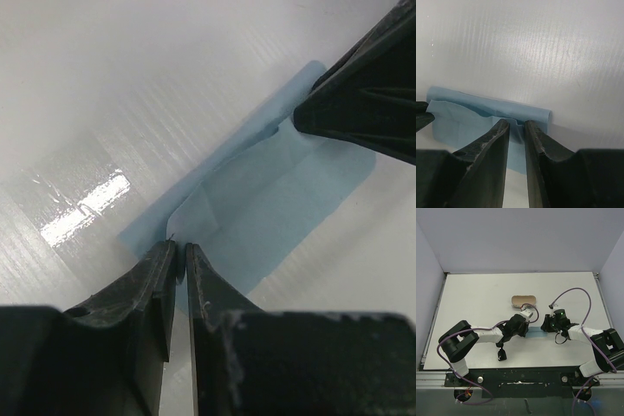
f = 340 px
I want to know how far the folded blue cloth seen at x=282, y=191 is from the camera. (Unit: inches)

7.1

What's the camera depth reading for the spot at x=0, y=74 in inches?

6.0

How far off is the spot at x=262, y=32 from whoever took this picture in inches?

7.2

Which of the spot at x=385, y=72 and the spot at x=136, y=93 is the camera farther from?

spot at x=136, y=93

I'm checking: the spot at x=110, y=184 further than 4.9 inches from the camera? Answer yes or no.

yes

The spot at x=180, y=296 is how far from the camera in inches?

6.6

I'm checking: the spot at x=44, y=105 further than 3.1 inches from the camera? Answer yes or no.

yes

